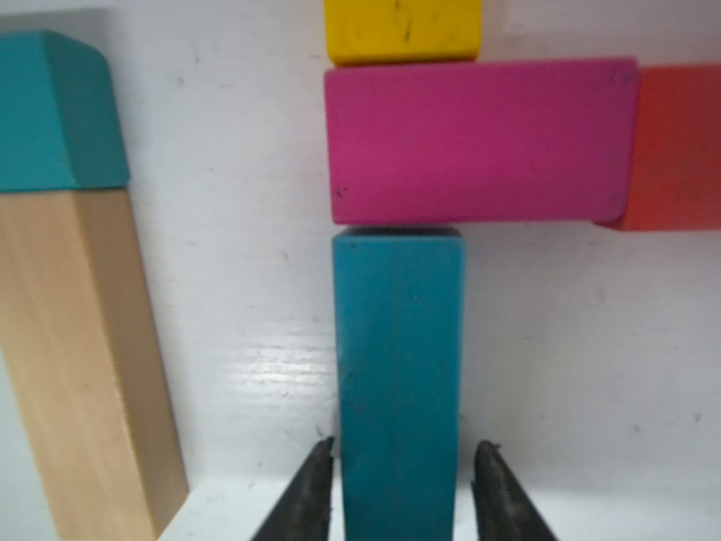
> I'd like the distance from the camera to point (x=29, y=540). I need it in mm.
127
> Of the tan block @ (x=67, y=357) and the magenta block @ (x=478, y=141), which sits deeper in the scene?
tan block
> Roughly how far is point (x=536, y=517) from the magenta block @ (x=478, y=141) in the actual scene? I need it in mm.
74
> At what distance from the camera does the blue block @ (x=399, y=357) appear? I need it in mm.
81
